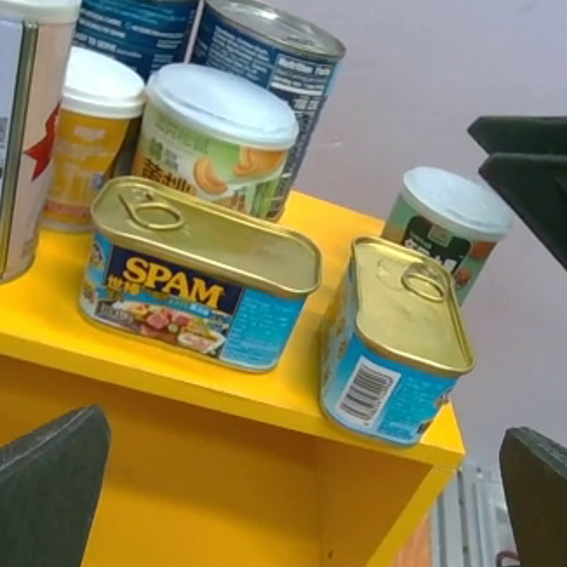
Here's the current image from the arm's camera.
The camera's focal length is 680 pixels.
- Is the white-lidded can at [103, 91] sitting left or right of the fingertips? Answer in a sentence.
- In this image, the white-lidded can at [103, 91] sits on the gripper's left.
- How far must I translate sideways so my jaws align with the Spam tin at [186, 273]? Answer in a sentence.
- The horizontal offset in the image from the tool tip to the Spam tin at [186, 273] is 5.0 cm to the left.
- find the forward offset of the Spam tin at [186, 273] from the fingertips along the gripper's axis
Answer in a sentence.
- For the fingertips to be even with the Spam tin at [186, 273], the arm must advance 12.0 cm.
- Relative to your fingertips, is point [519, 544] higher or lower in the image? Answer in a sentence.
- In the image, point [519, 544] appears lower than the fingertips.
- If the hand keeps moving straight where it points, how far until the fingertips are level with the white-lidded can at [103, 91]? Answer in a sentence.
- In the pointing direction, the distance still to close between the jaws and the white-lidded can at [103, 91] is 20.9 cm.
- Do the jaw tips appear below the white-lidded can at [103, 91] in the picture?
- Yes.
